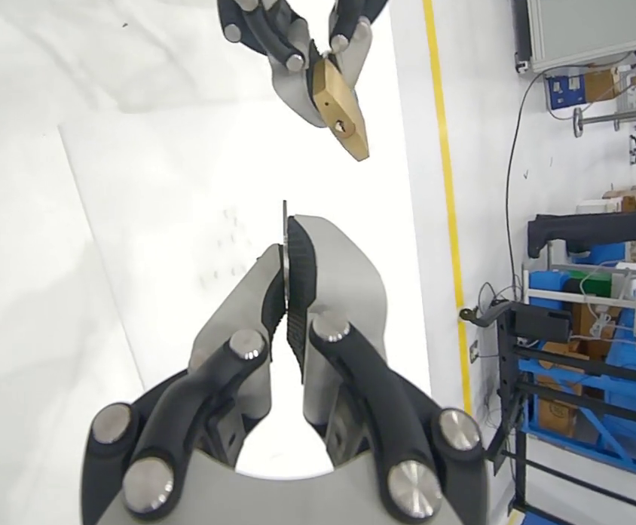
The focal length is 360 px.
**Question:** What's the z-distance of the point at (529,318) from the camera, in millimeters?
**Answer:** 2202 millimeters.

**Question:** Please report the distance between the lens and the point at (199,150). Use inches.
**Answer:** I'd say 11.4 inches.

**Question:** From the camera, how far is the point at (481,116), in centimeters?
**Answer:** That's 237.3 centimeters.

